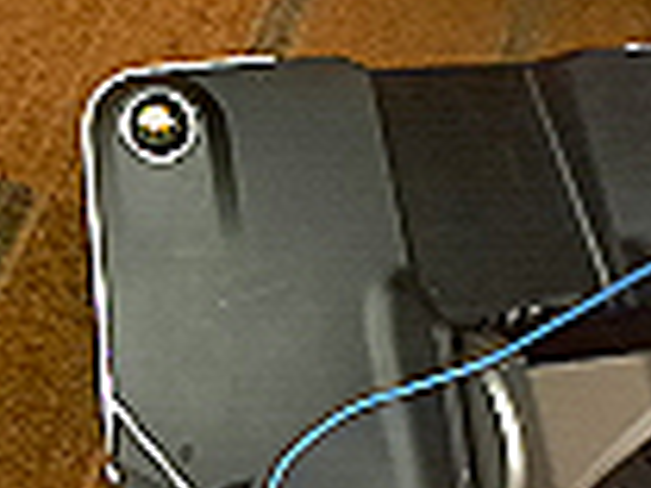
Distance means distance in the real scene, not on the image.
* **pixel x=322, y=397 to pixel x=641, y=90 straight line:** 16.0 inches
* **pixel x=397, y=303 to pixel x=303, y=403 straight line:** 3.8 inches
* **pixel x=491, y=334 to pixel x=528, y=134 straight line:** 9.0 inches
* **pixel x=78, y=9 depth (from camera):** 28.1 inches
* **camera-nearest of pixel x=528, y=134 and pixel x=491, y=334:** Pixel x=491, y=334
* **nearer the camera, pixel x=641, y=90 or pixel x=322, y=397:** Pixel x=322, y=397
* **pixel x=303, y=403 observed depth:** 15.3 inches
* **pixel x=397, y=303 camera range:** 16.1 inches
